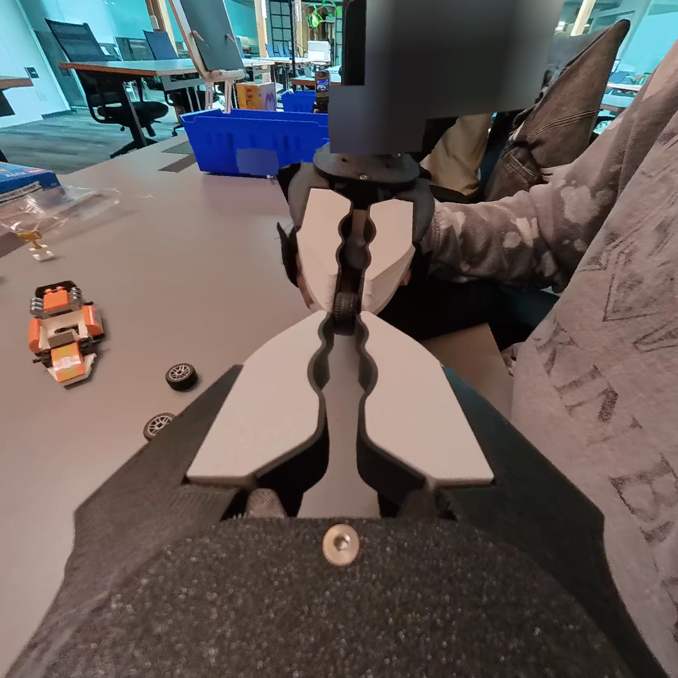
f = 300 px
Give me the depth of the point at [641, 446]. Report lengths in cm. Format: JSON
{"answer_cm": 13.6}
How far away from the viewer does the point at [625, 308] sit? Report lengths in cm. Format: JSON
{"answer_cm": 16.4}
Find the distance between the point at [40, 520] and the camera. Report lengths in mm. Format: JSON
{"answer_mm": 172}
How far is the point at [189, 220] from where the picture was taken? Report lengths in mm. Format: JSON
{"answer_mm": 474}
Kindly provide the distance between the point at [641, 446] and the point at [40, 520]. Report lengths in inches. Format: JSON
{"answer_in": 12.3}
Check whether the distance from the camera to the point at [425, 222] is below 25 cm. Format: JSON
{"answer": true}
